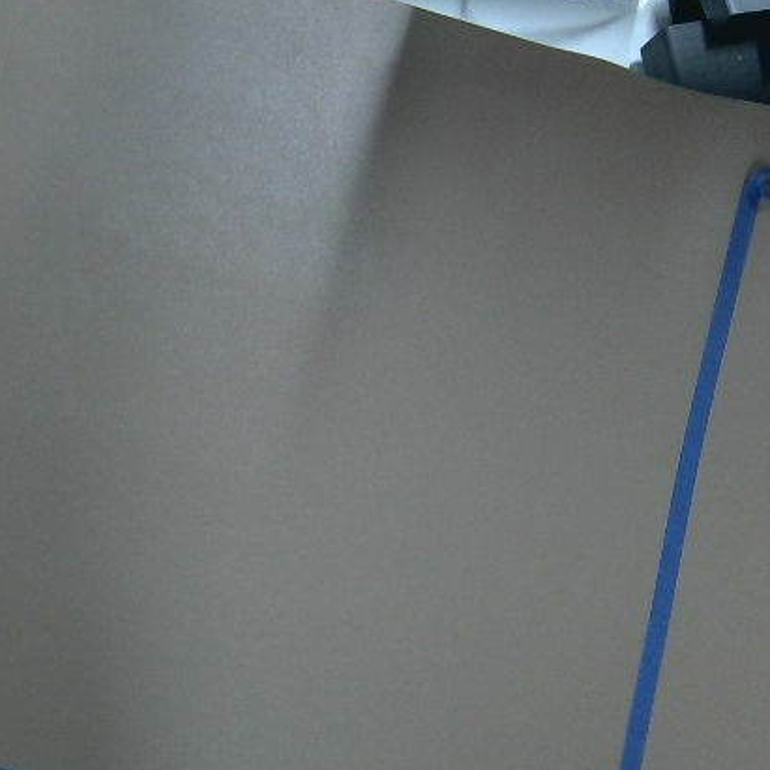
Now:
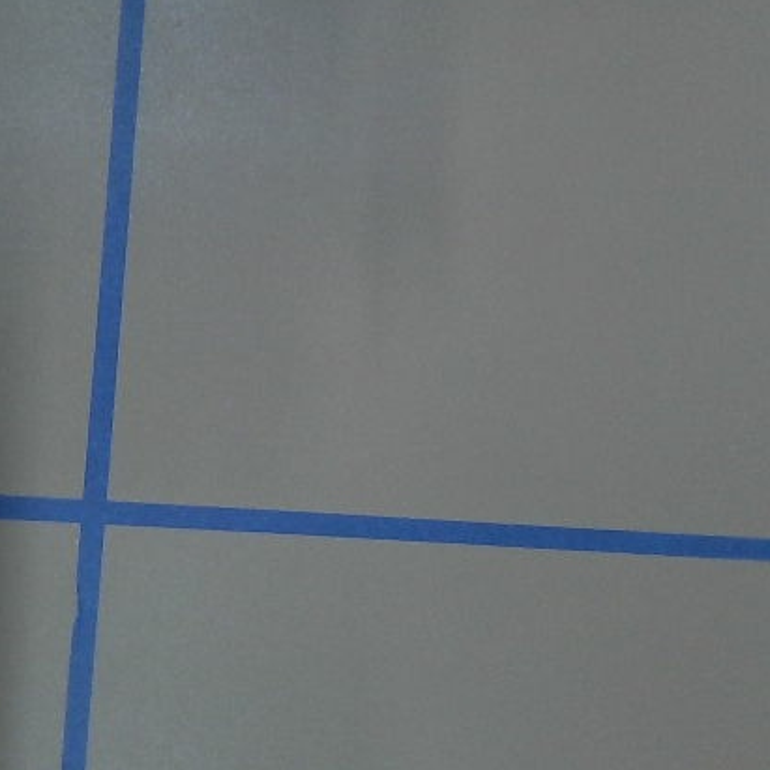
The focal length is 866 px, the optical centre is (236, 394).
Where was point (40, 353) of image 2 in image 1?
[572, 761]
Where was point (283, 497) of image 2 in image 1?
out of view
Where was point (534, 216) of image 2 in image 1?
out of view
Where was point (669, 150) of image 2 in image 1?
out of view
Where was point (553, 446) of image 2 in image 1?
out of view
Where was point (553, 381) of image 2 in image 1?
out of view
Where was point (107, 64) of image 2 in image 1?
[662, 509]
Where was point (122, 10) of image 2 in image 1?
[680, 463]
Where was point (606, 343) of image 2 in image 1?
out of view
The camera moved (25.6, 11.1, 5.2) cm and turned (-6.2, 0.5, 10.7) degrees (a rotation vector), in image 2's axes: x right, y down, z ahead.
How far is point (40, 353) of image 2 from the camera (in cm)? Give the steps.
Match in image 1: (572, 761)
Lens distortion: small
Without the rotation = (572, 761) rotated by (6.2, -0.5, -10.7) degrees = (603, 590)
Parallax in x = 603 - 40 = 563 px
Pixels from centre = 603 - 236 = 367 px
Depth = (focal length * move right - pixels from centre * move ahead) / parallax = (866 * 25.6 - 367 * 5.2) / 563 = (22169.6 - 1908.4) / 563 = 20261.2 / 563 = 36.0 cm
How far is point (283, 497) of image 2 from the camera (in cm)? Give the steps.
Match in image 1: out of view, so can't triangulate
Depth by eye ≈ 36.7 cm
